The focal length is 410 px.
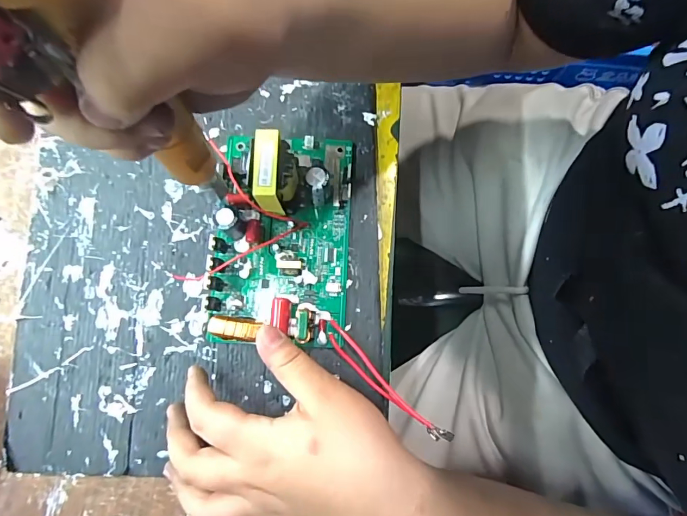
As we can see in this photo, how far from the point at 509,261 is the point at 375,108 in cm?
22.3

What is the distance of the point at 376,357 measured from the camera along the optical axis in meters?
0.283

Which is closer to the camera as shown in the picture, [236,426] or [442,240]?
[236,426]

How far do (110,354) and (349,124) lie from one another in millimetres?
238

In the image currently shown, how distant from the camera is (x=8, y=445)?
27.1 cm

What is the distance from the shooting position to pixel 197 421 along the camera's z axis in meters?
0.230

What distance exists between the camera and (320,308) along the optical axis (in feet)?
0.934

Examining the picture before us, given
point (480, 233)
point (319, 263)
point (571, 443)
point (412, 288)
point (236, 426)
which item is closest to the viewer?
point (236, 426)

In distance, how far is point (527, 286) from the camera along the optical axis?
0.407m

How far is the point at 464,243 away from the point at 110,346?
0.371 m

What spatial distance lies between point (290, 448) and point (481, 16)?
0.274 meters

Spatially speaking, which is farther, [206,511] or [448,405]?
[448,405]

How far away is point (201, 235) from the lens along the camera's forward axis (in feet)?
0.979

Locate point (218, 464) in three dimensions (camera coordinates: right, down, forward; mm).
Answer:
(-71, 117, 232)

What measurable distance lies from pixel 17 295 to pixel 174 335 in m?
0.117

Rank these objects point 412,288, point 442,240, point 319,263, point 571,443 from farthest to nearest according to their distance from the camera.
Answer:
point 412,288
point 442,240
point 571,443
point 319,263

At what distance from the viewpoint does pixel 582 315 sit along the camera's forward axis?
342 mm

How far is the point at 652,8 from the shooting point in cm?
21.6

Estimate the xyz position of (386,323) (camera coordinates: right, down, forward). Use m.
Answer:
(0.030, 0.046, 0.289)

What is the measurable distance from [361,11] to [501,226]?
315mm

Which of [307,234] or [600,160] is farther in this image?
[600,160]

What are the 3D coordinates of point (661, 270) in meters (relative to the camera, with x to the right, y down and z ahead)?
(0.178, 0.007, 0.230)

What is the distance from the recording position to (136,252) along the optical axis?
298mm
